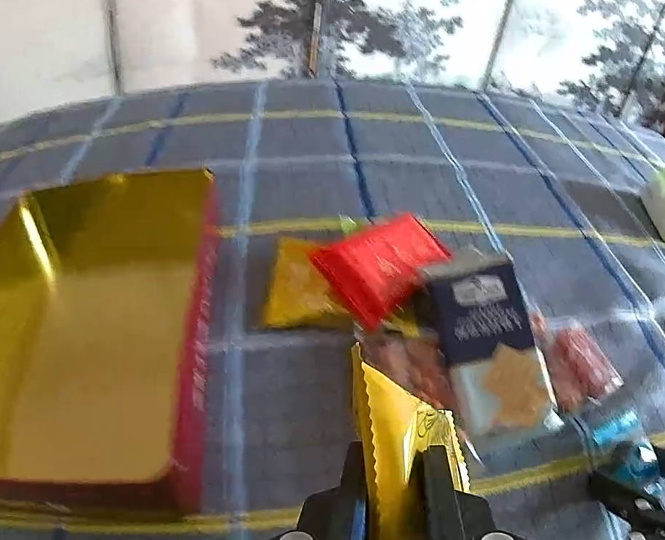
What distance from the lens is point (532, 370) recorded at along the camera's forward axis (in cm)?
22.1

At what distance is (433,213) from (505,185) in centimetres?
11.0

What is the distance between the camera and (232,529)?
188mm

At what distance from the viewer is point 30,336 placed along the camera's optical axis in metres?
0.27

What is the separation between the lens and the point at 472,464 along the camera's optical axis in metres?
0.22

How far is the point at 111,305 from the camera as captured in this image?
0.941 ft

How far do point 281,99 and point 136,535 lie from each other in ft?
1.65

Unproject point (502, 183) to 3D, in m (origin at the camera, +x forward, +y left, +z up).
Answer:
(0.432, -0.171, 0.094)

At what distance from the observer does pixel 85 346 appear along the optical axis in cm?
26.2

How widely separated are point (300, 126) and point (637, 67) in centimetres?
122.6

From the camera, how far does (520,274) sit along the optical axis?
331 mm

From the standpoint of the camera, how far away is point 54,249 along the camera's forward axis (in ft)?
1.07

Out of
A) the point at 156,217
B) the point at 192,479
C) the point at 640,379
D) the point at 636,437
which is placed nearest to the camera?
the point at 192,479

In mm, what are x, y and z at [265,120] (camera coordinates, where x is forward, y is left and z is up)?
(496, 81, 175)

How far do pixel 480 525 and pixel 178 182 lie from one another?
0.32 m

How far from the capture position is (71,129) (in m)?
0.50

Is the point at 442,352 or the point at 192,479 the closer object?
the point at 192,479

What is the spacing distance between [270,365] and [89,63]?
3.446 ft

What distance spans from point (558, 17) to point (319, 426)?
1260mm

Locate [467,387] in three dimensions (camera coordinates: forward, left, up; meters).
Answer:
(0.226, -0.072, -0.062)

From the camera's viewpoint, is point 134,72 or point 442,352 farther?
point 134,72

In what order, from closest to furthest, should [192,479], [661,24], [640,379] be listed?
[192,479], [640,379], [661,24]
